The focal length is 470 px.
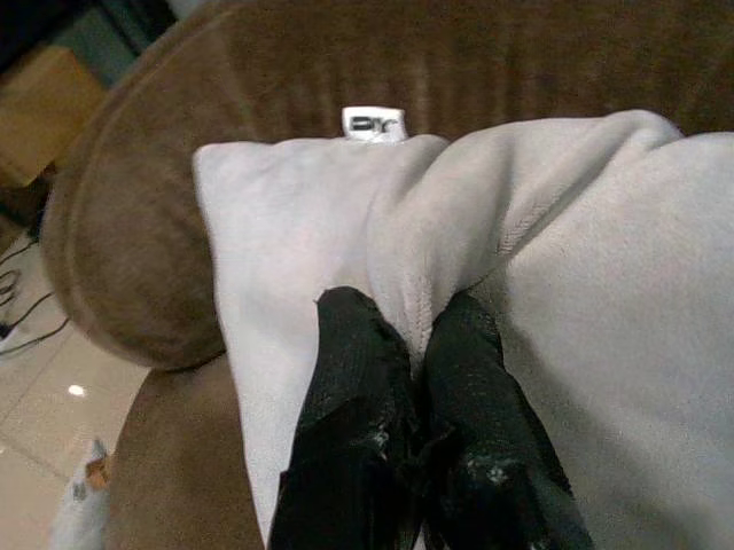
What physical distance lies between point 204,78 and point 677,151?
1.597 feet

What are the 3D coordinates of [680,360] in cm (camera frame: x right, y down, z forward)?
(6.2, 1.7, 9.1)

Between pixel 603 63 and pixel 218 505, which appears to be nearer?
pixel 603 63

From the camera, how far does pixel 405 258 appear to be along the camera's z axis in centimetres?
8.6

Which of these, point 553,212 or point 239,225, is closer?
point 553,212

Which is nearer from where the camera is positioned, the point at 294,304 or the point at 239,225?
the point at 294,304

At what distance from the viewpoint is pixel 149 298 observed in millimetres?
543

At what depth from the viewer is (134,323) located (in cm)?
54.8

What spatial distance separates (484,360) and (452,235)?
2.8 cm

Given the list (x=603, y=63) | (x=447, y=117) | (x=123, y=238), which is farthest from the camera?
(x=123, y=238)

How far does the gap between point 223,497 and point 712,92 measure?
539 mm

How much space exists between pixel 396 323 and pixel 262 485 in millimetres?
69

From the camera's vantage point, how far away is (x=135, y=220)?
20.10 inches

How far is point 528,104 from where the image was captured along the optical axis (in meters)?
0.375

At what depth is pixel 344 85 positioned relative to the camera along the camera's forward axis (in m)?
0.449

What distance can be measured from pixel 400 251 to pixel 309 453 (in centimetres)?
4.1

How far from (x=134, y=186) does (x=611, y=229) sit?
511 millimetres

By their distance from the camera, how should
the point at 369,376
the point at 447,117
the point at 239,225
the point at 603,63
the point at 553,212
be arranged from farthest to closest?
the point at 447,117 → the point at 603,63 → the point at 239,225 → the point at 553,212 → the point at 369,376

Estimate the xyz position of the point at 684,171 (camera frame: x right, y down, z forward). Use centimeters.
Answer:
(6.7, -2.1, 9.8)

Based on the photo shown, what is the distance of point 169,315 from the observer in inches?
22.11

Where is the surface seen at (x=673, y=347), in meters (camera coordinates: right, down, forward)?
(0.061, 0.015, 0.092)

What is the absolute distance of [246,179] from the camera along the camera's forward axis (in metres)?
0.181

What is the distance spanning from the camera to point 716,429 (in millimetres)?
88
